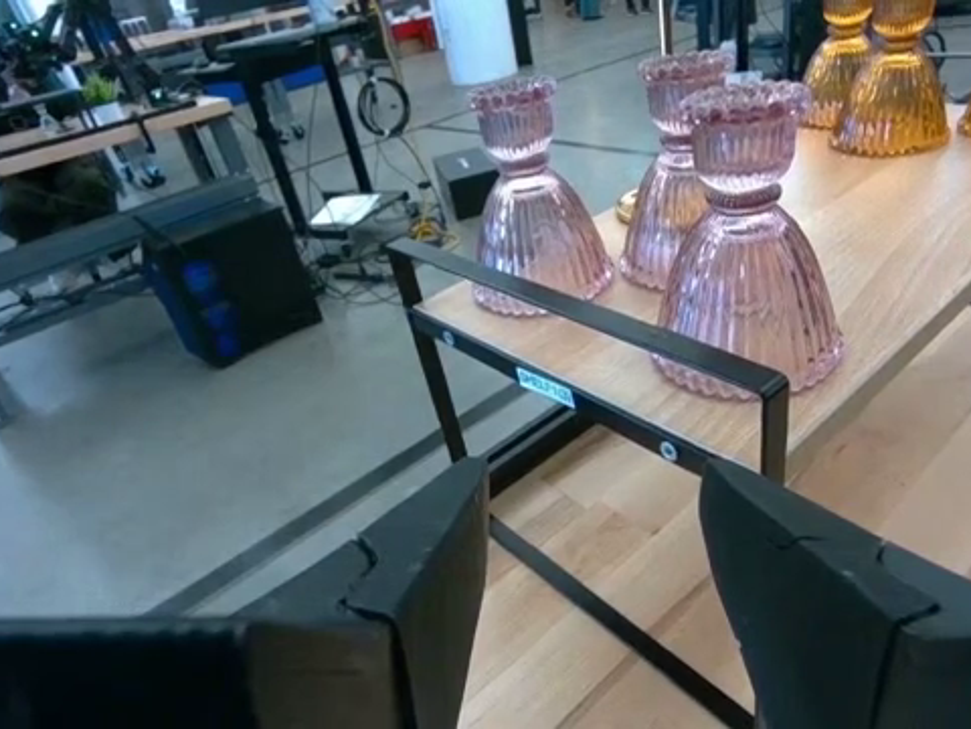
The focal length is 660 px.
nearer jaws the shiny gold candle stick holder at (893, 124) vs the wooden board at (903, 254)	The wooden board.
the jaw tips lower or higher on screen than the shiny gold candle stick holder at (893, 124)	Lower.
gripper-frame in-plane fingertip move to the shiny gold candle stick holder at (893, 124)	20.0 cm to the right, then 6.1 cm up.
